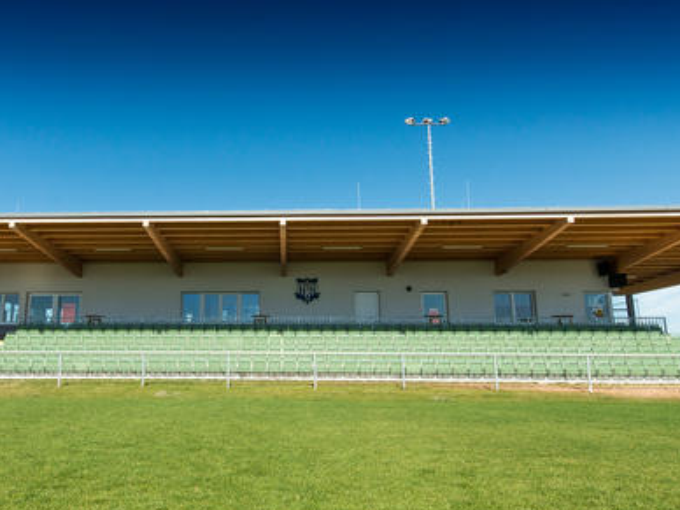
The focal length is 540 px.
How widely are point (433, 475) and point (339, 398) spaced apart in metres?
8.11

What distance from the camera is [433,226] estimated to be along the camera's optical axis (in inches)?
840

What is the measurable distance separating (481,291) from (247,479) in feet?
73.4

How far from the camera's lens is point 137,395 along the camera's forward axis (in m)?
13.1

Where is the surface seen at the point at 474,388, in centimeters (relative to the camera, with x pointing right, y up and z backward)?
(358, -380, -1590)

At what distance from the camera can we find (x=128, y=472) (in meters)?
5.02

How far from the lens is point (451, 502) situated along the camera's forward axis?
4486 millimetres

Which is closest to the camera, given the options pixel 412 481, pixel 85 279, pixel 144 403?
pixel 412 481

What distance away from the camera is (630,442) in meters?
7.64

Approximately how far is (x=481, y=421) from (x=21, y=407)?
8.83 meters

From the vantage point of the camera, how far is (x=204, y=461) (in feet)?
18.5

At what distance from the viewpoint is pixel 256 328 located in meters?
22.3

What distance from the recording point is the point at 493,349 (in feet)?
66.1

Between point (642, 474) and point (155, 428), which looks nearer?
point (642, 474)

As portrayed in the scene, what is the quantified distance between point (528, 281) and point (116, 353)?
1881cm

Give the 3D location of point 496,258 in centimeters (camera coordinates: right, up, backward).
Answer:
(684, -26, -2628)

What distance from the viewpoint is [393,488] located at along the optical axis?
485 cm

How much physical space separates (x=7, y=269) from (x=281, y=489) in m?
25.0

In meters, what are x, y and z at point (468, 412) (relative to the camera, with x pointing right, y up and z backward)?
(2.36, -3.09, -10.91)

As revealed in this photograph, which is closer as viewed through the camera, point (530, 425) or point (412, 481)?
point (412, 481)

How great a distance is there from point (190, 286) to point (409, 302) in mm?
10217

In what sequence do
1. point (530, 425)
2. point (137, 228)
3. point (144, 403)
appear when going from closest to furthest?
1. point (530, 425)
2. point (144, 403)
3. point (137, 228)

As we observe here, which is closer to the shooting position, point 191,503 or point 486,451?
point 191,503
